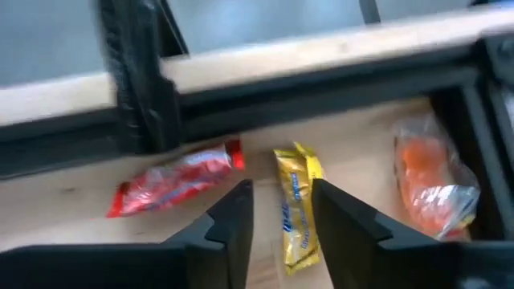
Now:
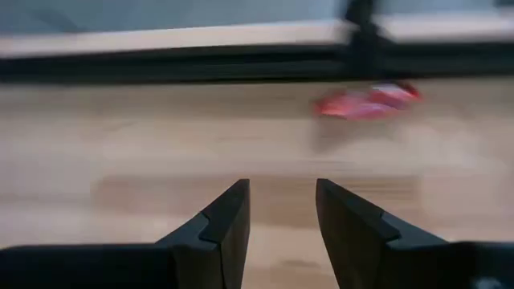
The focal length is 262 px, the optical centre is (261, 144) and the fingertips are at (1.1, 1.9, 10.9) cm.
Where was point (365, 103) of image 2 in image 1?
[177, 183]
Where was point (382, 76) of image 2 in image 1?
[191, 141]
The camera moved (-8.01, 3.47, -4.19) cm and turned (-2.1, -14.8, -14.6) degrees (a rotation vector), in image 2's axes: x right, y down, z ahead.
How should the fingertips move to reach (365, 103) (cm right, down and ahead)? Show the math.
In image 1: (177, 183)
Lens distortion: small
Corrected for the turn = (177, 183) rotated by (2.1, 14.8, 14.6) degrees = (241, 159)
Shift in x = 241 - 365 = -124 px
Pixels from centre = 241 - 261 = -20 px
Depth = (focal length * move right - pixels from centre * move ahead) / shift = (262 * (-8.01) - (-20) * (-4.19)) / (-124) = (-2098.62 - 83.8) / (-124) = -2182.42 / (-124) = 17.6 cm
Right of the camera = (x - centre x) * depth / focal length = (365 - 261) * 17.6 / 262 = 7.0 cm
Down from the camera = (y - centre y) * depth / focal length = (103 - 144) * 17.6 / 262 = -2.8 cm
From the fingertips = (right, down, depth) - fingertips = (7.0, -2.8, 17.6) - (1.1, 1.9, 10.9) = (5.9, -4.7, 6.7) cm
Would closing now pinch that exact spot? no
